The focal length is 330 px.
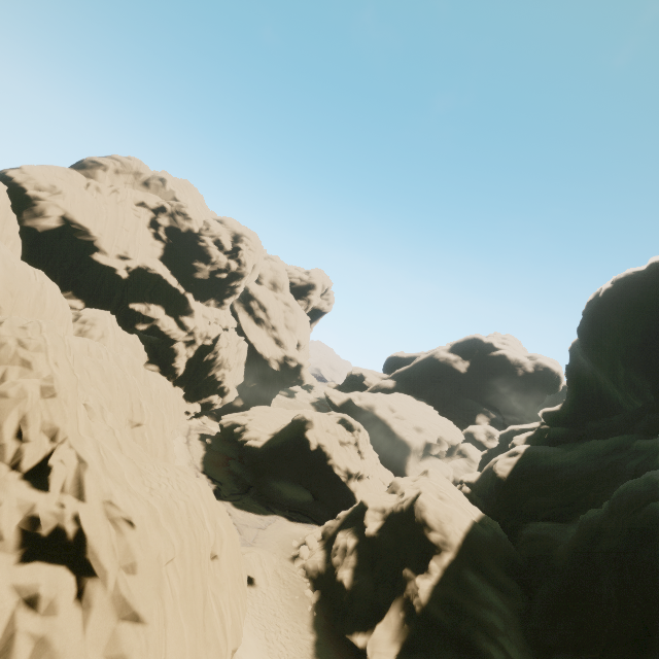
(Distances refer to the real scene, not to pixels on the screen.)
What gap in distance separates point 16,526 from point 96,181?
194ft

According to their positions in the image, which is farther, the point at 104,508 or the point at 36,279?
the point at 36,279

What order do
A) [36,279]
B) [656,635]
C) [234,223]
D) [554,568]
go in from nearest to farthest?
[656,635]
[554,568]
[36,279]
[234,223]

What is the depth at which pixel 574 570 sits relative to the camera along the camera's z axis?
22.8 m

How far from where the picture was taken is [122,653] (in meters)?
10.1

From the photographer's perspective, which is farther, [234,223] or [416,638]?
[234,223]

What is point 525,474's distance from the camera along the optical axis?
37.4 metres

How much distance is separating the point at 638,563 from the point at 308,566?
79.6ft

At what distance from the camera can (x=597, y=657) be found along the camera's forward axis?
62.8 ft

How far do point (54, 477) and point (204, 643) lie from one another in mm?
8639

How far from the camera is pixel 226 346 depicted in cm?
6050

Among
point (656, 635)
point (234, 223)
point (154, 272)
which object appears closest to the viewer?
point (656, 635)

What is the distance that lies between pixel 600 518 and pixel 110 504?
94.7ft

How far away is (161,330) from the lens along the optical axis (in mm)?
53625

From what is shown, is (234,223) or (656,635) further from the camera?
(234,223)

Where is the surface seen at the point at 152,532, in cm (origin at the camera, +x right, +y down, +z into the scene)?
(-686, 790, 1280)

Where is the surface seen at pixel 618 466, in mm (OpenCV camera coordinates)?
(27365, 13024, 31219)

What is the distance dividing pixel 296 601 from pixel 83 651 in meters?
21.9

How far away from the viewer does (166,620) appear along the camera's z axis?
11430mm

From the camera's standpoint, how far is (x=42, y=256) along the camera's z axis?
44531mm

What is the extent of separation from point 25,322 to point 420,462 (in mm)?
71939

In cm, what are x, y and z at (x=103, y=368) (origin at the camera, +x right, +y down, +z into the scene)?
(-1641, 280, 2392)

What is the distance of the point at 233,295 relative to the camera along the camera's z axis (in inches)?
2579
